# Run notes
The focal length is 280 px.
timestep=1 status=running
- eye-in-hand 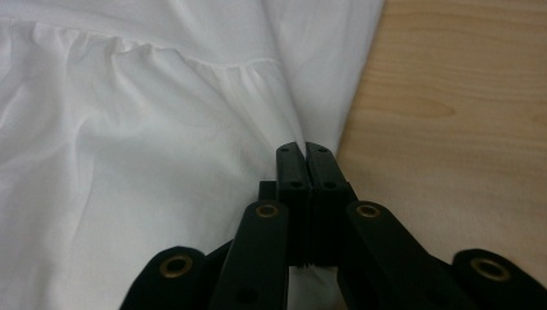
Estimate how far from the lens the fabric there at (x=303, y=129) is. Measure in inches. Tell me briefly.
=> About 4.5 inches from the camera.
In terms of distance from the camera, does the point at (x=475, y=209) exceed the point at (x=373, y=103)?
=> No
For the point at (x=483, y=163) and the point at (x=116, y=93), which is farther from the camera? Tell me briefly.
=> The point at (x=116, y=93), by depth.
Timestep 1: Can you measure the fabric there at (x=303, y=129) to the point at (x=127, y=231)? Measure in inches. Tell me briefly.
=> Somewhere around 3.0 inches.
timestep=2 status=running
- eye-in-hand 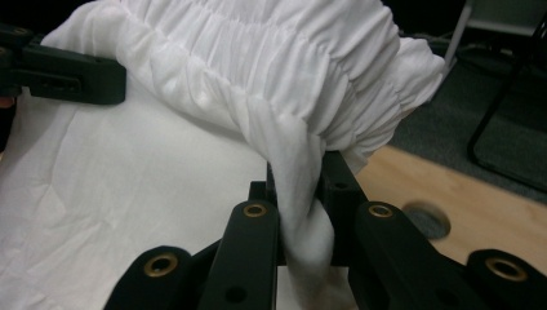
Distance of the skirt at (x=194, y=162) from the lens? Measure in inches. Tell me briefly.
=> 4.9 inches, roughly.
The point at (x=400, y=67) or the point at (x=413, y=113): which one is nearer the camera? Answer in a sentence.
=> The point at (x=400, y=67) sits closer.
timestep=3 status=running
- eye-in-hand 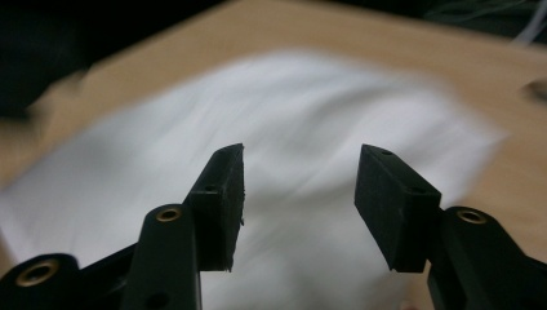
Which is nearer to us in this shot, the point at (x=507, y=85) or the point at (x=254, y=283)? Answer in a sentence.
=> The point at (x=254, y=283) is closer.
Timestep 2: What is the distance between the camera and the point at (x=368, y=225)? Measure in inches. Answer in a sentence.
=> I'd say 2.6 inches.
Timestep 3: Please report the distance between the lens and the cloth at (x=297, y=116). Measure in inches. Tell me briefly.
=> 11.3 inches, roughly.
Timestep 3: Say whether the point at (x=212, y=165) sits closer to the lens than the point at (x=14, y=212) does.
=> Yes
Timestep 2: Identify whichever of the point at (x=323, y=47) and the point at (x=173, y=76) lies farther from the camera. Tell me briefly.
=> Farther: the point at (x=173, y=76)
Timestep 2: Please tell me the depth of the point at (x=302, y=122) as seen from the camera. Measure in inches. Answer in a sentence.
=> It's about 3.2 inches away.
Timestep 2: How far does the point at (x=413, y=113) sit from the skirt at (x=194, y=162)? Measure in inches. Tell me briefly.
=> Best guess: 57.7 inches.
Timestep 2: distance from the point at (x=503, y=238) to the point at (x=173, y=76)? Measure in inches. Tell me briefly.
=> About 13.3 inches apart.
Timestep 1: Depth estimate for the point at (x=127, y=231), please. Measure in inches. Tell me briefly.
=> 4.0 inches or so.
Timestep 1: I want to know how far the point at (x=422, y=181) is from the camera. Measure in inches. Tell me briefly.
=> Maybe 4.2 inches.
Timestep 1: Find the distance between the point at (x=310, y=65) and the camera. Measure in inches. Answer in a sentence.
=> That's 5.1 inches.
